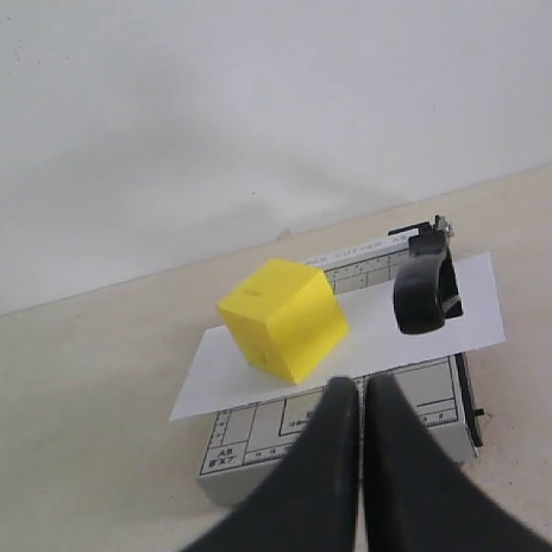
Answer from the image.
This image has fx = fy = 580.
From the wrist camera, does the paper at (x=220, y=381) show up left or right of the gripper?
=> left
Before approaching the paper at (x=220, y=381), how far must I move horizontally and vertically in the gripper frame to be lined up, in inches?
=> left 4.2 in, down 6.8 in
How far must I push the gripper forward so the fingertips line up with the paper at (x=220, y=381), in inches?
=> 11.4 in
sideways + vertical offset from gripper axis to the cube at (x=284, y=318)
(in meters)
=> left 0.050 m, down 0.104 m
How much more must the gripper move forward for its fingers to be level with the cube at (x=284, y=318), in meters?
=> 0.258 m
